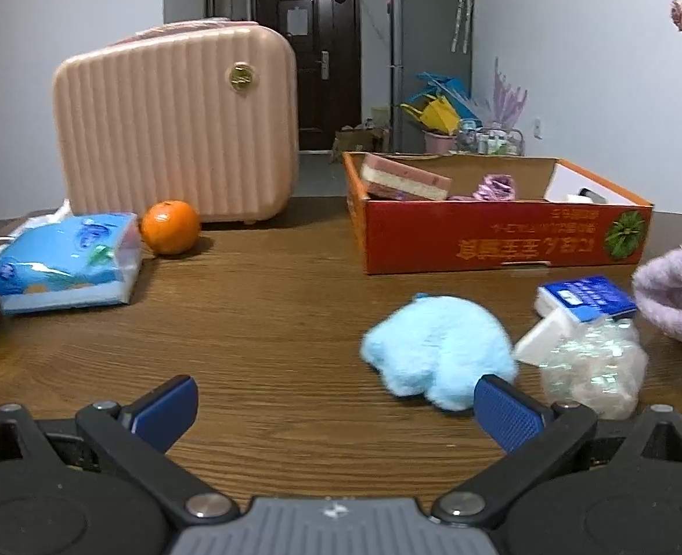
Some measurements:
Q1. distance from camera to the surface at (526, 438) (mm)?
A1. 102 mm.

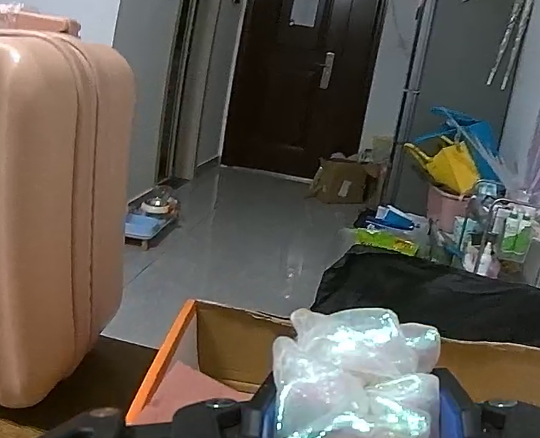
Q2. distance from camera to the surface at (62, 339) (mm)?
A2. 316 mm.

